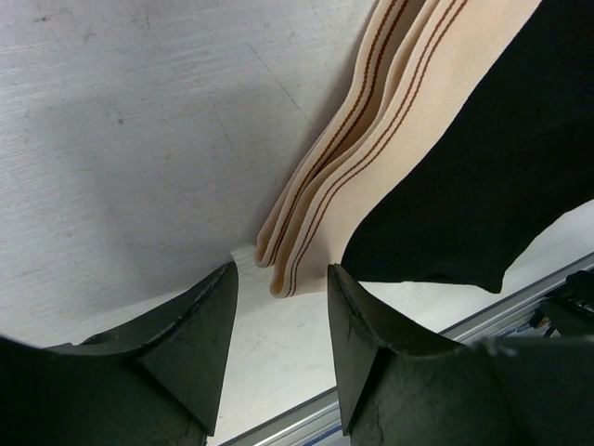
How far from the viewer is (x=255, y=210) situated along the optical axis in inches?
5.41

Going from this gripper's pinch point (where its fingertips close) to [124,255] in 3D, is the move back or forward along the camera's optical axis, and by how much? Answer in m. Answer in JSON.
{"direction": "back", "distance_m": 0.025}

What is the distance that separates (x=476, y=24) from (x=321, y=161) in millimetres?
62

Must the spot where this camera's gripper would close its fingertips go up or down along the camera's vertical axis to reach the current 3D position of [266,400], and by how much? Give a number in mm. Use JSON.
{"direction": "down", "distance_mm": 99}

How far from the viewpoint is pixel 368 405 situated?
0.221ft

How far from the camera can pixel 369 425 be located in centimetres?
7.0

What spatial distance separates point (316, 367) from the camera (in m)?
0.248

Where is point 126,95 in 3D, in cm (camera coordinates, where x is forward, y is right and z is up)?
(9.4, -4.4, 3.4)

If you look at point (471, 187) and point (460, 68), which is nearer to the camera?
point (460, 68)

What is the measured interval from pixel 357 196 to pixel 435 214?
0.219 ft

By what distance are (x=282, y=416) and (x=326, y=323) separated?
0.117 metres

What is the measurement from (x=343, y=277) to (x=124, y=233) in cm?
7.4

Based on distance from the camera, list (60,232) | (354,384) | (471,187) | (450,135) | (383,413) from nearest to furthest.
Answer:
(383,413) → (354,384) → (60,232) → (450,135) → (471,187)

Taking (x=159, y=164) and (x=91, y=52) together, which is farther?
(x=159, y=164)

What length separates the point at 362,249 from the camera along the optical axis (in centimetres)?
17.6

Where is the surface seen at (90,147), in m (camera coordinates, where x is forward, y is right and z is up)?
(0.098, -0.055, 0.022)

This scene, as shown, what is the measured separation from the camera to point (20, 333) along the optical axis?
0.409 feet

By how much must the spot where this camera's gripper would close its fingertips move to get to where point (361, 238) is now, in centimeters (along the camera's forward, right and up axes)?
(2.0, 3.6, 1.2)

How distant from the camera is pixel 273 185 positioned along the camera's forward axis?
134mm

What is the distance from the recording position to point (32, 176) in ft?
0.315

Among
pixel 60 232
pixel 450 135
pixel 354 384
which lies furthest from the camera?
pixel 450 135

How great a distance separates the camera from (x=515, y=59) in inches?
5.61

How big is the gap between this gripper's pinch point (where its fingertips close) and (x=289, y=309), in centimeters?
4.7

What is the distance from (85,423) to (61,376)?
1.0 cm

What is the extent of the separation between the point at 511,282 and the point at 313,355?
0.199 m

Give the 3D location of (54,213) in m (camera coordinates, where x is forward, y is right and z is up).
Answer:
(0.104, -0.070, 0.004)

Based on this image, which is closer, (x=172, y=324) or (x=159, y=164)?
(x=172, y=324)
